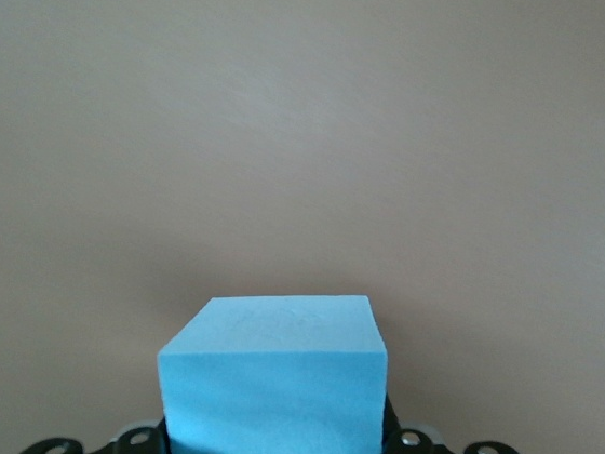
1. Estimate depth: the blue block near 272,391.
11.1 cm
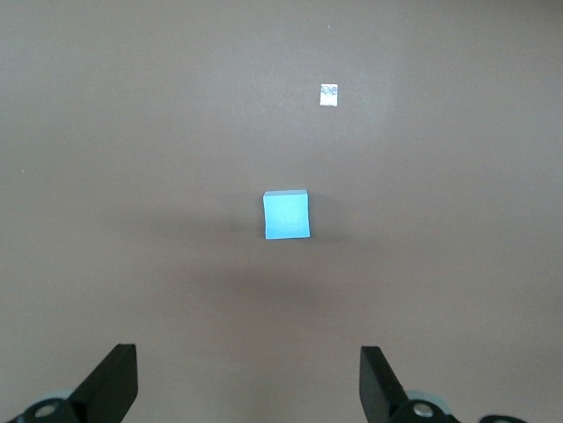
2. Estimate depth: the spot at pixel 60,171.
56.9 cm
